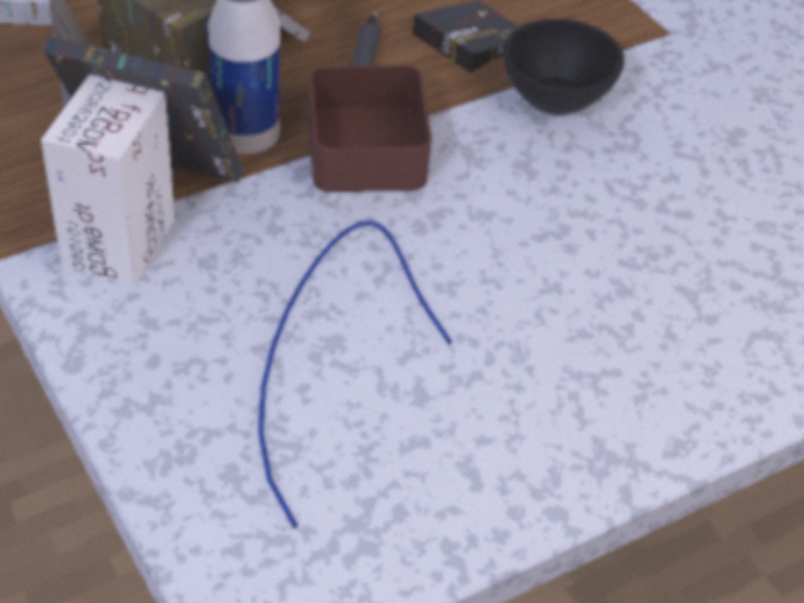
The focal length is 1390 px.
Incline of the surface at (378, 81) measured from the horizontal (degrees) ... 90
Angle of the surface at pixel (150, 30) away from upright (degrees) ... 0
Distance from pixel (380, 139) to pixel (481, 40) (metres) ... 0.124
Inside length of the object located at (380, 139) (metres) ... 0.082
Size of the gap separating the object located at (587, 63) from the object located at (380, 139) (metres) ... 0.058
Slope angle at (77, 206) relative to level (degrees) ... 90
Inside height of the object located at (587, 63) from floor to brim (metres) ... 0.033
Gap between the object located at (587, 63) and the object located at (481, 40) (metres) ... 0.023
